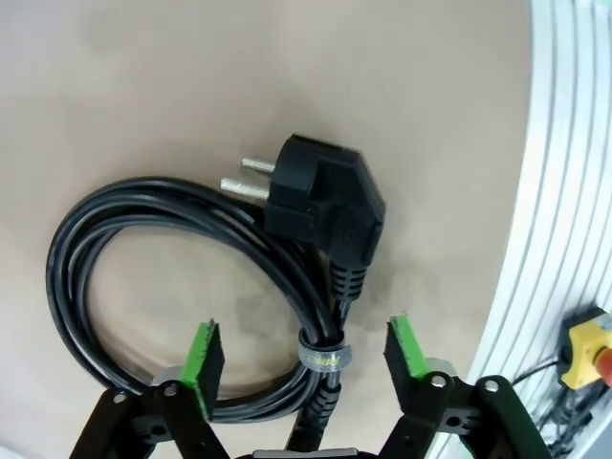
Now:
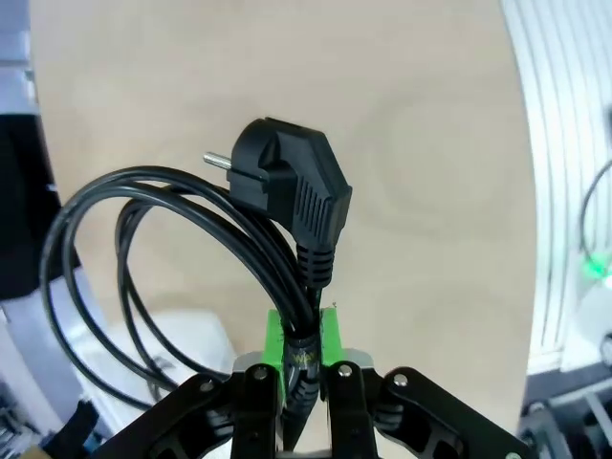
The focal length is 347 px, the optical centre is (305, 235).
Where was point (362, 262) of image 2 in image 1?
out of view
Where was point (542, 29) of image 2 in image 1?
[533, 220]
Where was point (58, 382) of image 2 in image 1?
out of view
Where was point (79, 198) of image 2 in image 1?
moved
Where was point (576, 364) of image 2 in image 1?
out of view
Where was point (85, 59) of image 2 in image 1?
out of view
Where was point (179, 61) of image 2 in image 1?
out of view
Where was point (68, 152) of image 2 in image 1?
out of view
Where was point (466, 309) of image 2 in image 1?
out of view
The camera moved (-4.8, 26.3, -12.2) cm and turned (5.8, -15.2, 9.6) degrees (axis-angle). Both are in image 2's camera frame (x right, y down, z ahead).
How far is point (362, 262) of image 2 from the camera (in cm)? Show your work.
In image 1: out of view, so can't triangulate
Estimated depth ≈ 36.0 cm
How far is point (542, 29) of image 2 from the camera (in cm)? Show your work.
In image 1: (533, 220)
Lens distortion: too large to triangulate
Estimated depth ≈ 34.7 cm
